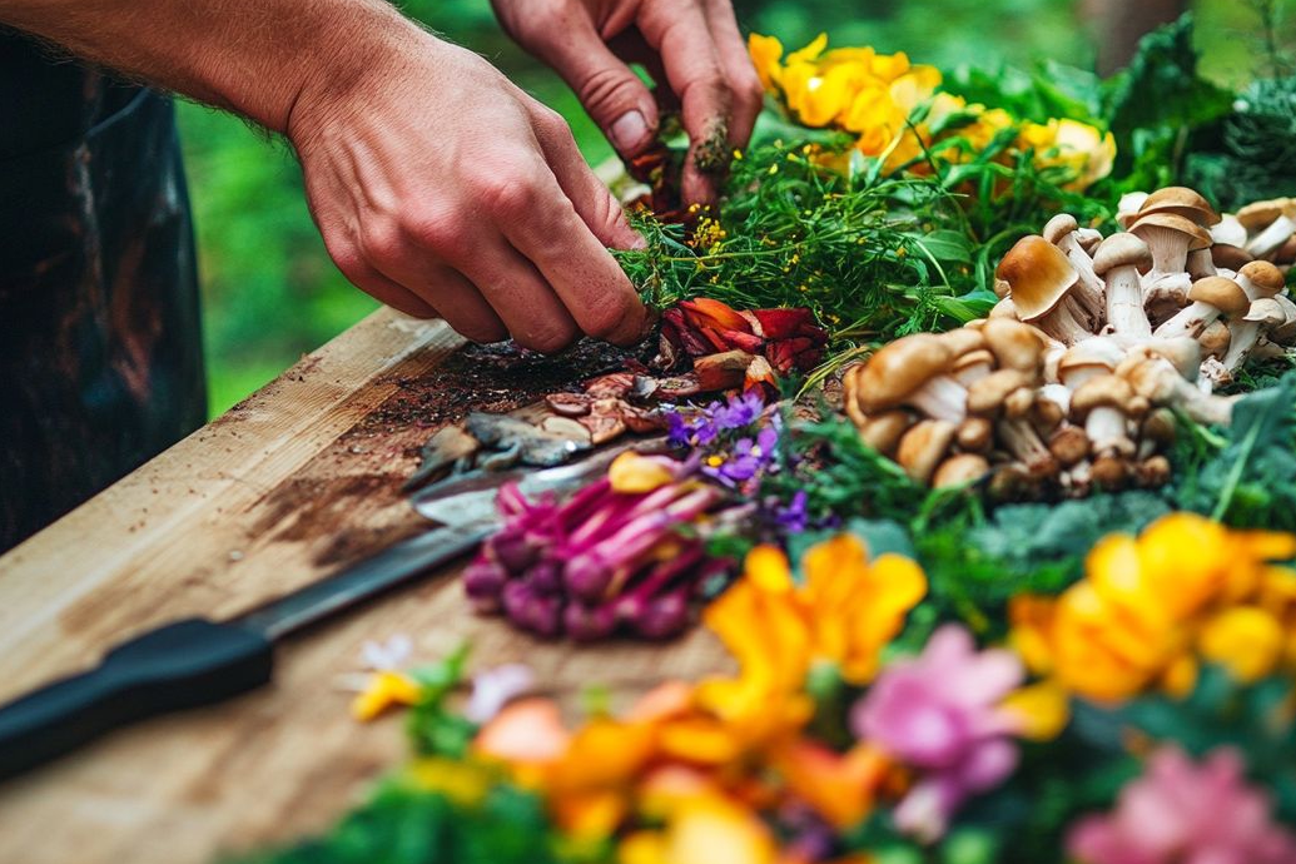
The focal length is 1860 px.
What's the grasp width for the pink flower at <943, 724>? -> 5.2 centimeters.
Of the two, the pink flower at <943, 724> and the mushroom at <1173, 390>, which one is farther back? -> The mushroom.
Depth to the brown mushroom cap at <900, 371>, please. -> 58.5 centimeters.
